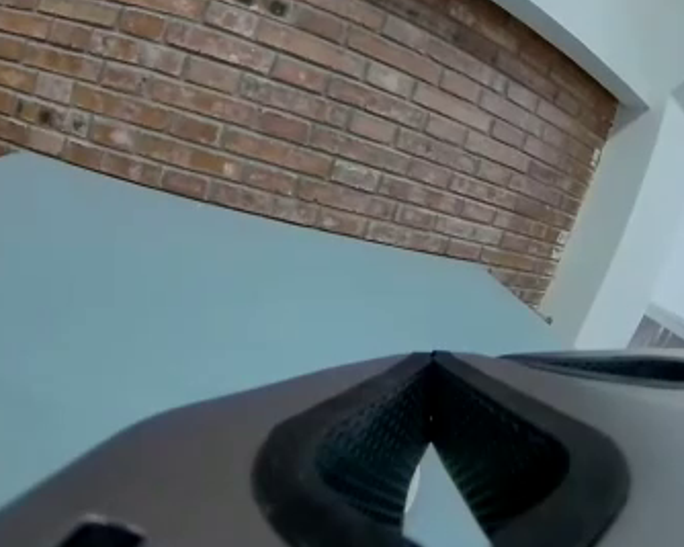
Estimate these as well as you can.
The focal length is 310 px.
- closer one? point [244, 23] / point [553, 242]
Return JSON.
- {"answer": "point [244, 23]"}
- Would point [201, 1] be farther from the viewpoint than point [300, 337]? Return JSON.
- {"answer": true}
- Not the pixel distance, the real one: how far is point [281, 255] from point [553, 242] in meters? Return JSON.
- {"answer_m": 0.836}
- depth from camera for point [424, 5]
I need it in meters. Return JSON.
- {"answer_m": 0.498}
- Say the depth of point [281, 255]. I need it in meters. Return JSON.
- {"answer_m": 0.556}
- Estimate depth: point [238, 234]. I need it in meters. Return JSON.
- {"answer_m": 0.576}
